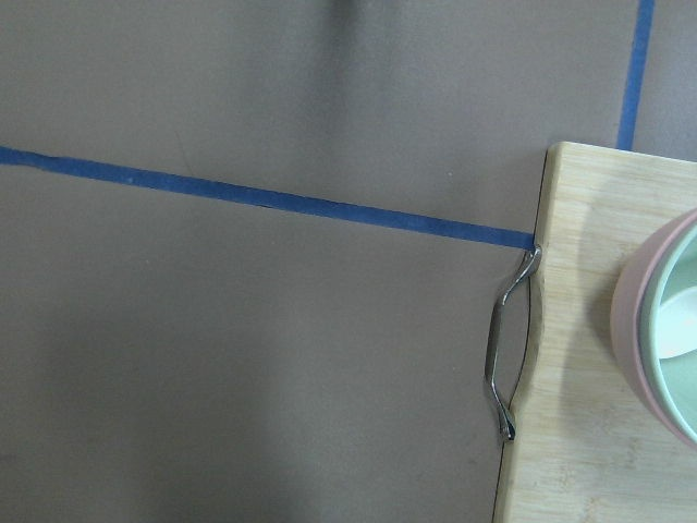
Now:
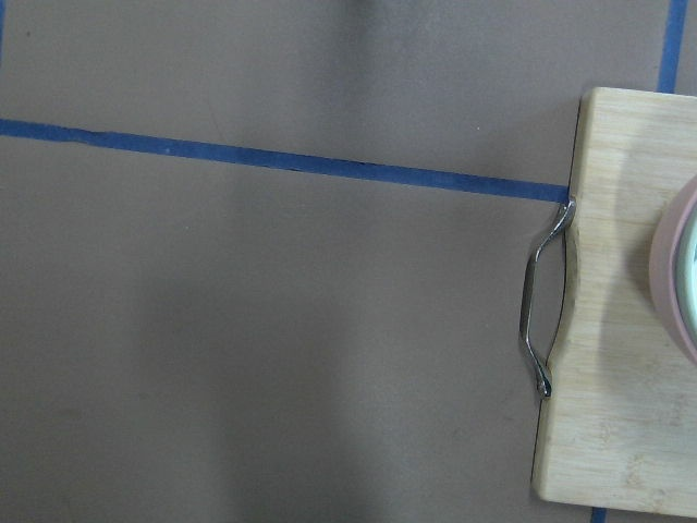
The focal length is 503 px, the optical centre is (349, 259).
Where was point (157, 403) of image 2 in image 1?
[107, 449]
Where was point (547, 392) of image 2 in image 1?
[510, 436]
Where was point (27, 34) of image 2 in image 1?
out of view
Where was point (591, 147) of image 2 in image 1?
[557, 199]
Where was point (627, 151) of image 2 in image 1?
[590, 204]
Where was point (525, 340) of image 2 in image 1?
[490, 384]
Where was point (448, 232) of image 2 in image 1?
[418, 275]
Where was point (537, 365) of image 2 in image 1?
[501, 409]
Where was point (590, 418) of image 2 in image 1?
[551, 462]
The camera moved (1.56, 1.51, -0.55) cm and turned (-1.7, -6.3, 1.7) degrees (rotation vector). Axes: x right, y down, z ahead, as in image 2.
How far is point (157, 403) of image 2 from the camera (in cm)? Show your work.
Match in image 1: (107, 449)
Lens distortion: small
Without the rotation = (107, 449) rotated by (1.7, 6.3, -1.7) degrees = (179, 430)
Parallax in y = 430 − 403 = 27 px
Pixels from centre = 430 − 259 = 171 px
Depth = (focal length × move down − pixels from centre × move ahead) / parallax = (503 × 1.51 − 171 × (-0.55)) / 27 = (759.53 − (-94.05)) / 27 = 853.58 / 27 = 31.6 cm
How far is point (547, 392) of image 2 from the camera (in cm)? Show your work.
Match in image 1: (510, 436)
Lens distortion: small
Without the rotation = (510, 436) rotated by (1.7, 6.3, -1.7) degrees = (577, 421)
Parallax in x = 577 − 547 = 30 px
Pixels from centre = 577 − 349 = 228 px
Depth = (focal length × move right − pixels from centre × move ahead) / parallax = (503 × 1.56 − 228 × (-0.55)) / 30 = (784.68 − (-125.4)) / 30 = 910.08 / 30 = 30.3 cm
